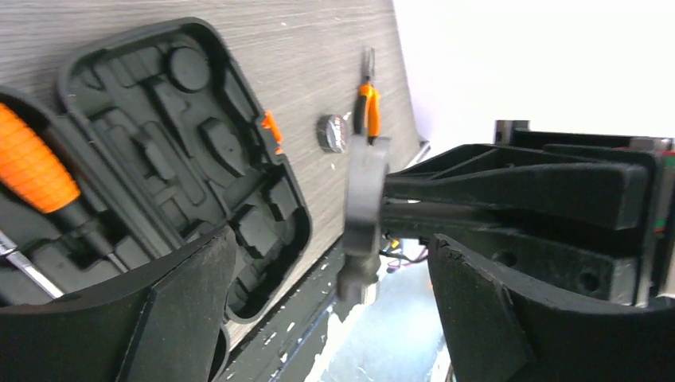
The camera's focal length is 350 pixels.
<question>Looking from the camera, where would a wedge on the tool kit near 148,166 stop it from drifting sideways into the orange handle near 33,174, left or right?</question>
<answer>left</answer>
<question>If the picture were reflected across its vertical centre line, is the tool kit near 148,166 then to the left or right of the orange handle near 33,174?</question>
<answer>left</answer>
